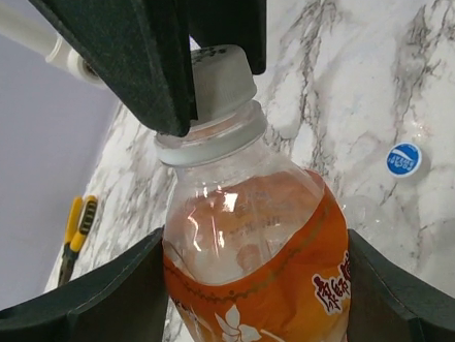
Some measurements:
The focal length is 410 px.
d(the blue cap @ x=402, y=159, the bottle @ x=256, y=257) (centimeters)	22
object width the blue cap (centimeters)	3
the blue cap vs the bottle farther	blue cap
